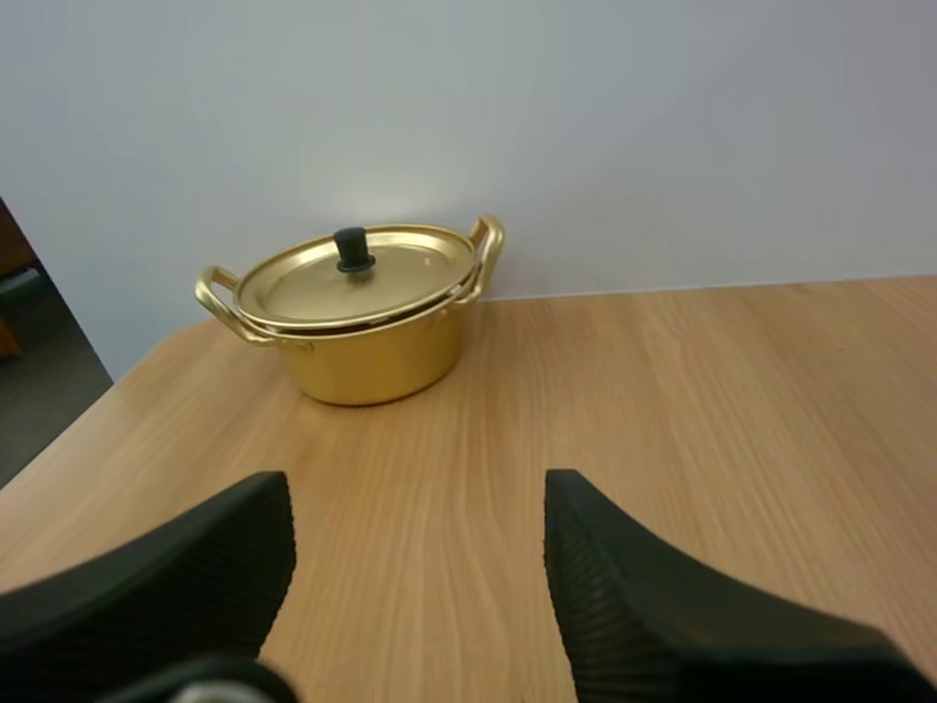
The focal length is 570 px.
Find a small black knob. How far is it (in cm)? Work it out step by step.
Pixel: (353, 246)
Opposite edges: (348, 227), (357, 272)
Apparent size = √((357 − 348)² + (272 − 227)²) = 46 px
True size ≈ 3.1 cm
Depth = focal length × true size / apparent size = 570 × 3.1 / 46 = 38.4 cm
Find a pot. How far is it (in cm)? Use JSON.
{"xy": [374, 344], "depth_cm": 35.2}
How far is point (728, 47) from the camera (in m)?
0.386
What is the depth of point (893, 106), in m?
0.397
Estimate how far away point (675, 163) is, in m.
0.431
